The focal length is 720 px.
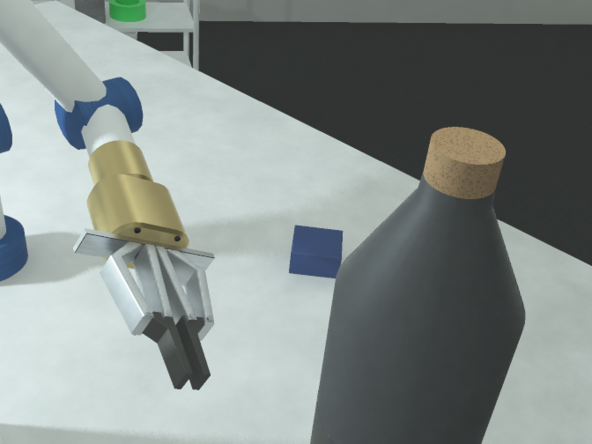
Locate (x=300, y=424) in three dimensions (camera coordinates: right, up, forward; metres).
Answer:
(0.004, -0.155, 0.552)

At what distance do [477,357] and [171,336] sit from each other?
9.64 inches

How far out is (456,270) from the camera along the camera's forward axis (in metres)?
0.29

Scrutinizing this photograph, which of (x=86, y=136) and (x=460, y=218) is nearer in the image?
(x=460, y=218)

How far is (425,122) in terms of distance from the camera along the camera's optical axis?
2743 millimetres

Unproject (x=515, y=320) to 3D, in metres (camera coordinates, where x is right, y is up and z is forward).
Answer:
(0.095, -0.043, 0.308)

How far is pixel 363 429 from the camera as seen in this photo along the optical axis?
329mm

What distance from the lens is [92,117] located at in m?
0.63

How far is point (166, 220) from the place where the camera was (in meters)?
0.55

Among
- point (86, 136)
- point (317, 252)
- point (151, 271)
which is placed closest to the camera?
point (151, 271)

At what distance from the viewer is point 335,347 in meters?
0.33

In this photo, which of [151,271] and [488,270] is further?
[151,271]

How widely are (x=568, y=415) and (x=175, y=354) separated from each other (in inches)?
12.90

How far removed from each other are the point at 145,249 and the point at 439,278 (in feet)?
0.98

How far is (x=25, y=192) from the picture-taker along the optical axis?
77.1 centimetres

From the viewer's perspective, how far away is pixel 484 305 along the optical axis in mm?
293

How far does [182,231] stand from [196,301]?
0.06m
